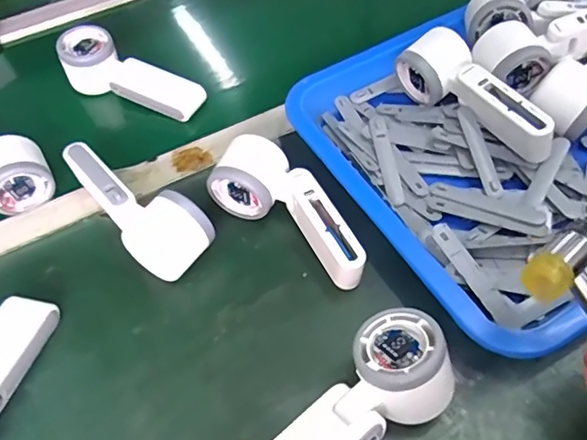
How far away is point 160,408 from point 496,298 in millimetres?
256

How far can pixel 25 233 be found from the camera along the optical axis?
1.536 feet

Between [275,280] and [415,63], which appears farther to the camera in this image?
[415,63]

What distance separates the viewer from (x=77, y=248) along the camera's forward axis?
454 millimetres

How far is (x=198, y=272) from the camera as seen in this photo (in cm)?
43.7

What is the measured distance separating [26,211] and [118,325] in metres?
0.164

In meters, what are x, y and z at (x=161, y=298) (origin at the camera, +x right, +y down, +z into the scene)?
(-0.108, 0.064, 0.422)

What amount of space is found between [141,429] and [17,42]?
0.557 metres

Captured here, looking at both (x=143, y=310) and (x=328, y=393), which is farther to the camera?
(x=143, y=310)

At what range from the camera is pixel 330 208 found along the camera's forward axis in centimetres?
41.3

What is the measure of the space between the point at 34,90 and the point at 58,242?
1.139 ft

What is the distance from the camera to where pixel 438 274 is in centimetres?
37.2

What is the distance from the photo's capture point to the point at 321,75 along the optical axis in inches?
20.05

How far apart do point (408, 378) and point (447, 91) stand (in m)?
0.292

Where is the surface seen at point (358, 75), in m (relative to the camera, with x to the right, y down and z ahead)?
(0.065, -0.145, 0.518)

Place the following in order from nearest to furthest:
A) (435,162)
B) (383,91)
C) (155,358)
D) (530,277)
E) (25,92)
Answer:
(530,277) → (155,358) → (435,162) → (383,91) → (25,92)

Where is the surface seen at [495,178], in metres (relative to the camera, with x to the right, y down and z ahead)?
(0.172, -0.035, 0.439)

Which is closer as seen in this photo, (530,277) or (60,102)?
(530,277)

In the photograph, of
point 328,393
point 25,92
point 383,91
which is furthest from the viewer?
point 25,92

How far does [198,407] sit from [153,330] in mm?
74

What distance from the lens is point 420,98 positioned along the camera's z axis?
518 millimetres

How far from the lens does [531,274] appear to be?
28.8cm

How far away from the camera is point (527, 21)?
495 millimetres
